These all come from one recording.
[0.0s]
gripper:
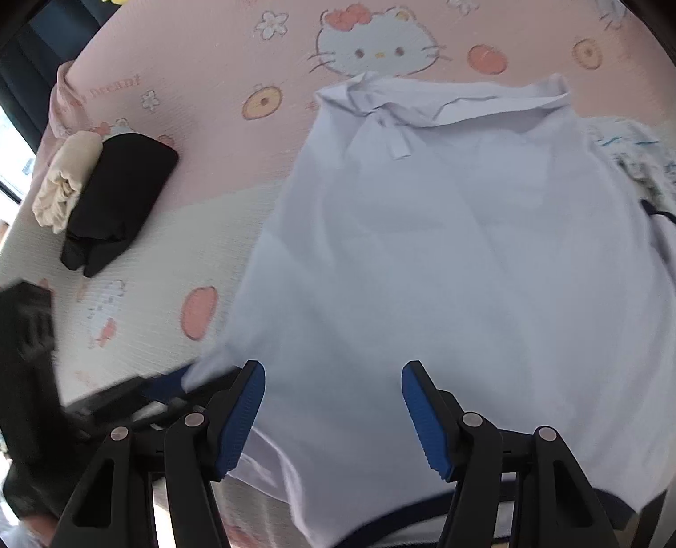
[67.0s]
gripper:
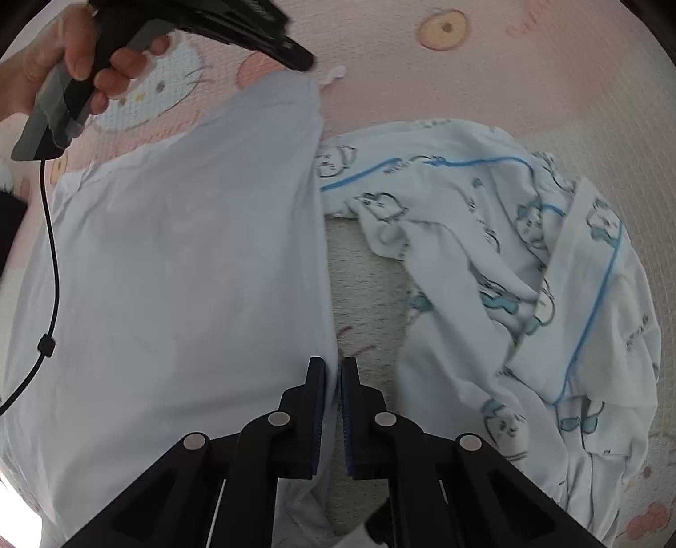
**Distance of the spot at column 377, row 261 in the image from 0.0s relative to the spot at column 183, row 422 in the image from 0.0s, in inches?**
They're about 5.8 inches apart.

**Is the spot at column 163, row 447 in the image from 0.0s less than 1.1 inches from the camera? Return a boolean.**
false

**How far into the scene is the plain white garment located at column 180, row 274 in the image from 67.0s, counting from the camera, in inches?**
Roughly 5.5 inches from the viewpoint.

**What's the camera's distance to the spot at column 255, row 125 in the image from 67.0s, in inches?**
Maybe 6.3 inches.

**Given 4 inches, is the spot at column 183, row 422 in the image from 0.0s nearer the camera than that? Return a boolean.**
true

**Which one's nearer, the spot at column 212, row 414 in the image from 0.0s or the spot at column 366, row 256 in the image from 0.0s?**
The spot at column 212, row 414 in the image from 0.0s sits closer.

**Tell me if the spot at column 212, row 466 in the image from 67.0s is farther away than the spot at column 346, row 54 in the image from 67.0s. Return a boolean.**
false

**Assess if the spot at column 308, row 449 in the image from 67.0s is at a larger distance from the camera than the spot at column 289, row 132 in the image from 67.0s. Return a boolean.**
false

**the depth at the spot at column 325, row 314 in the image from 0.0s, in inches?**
Roughly 7.0 inches.

